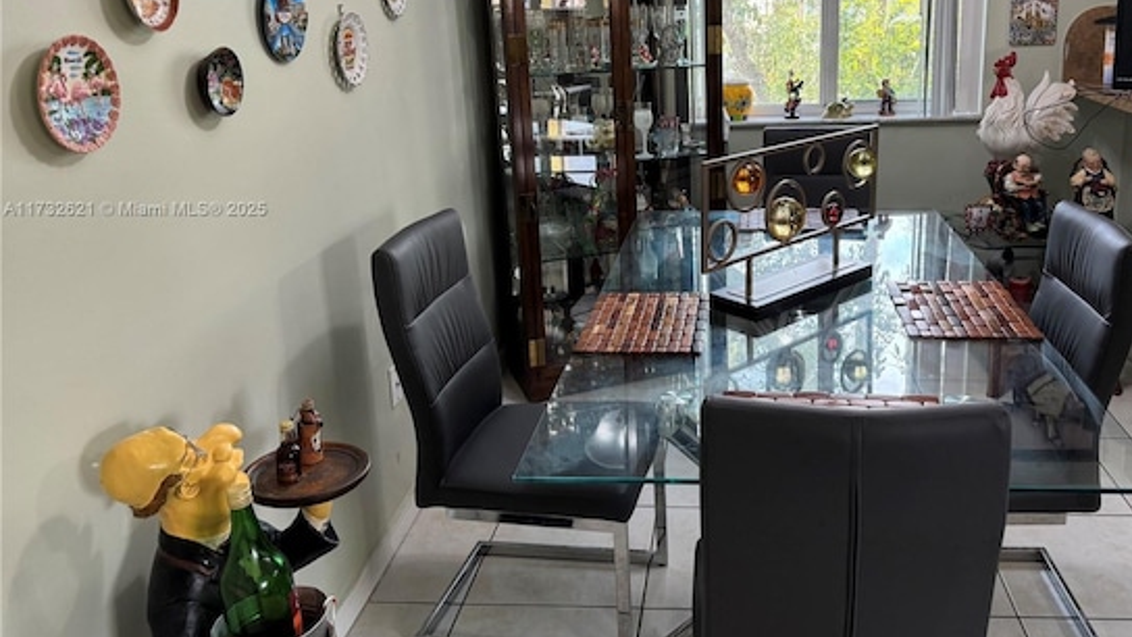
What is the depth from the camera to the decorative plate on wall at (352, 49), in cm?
208.2
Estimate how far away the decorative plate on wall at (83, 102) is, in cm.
121.8
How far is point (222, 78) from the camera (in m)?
1.546
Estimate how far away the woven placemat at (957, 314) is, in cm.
194.0
